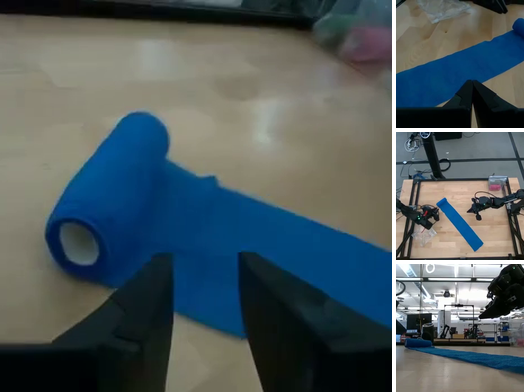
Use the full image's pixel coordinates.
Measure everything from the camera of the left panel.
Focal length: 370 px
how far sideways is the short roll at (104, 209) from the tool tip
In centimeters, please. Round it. 4 centimeters to the left or so.
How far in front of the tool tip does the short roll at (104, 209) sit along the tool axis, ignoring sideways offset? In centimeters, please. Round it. Around 4 centimeters to go.
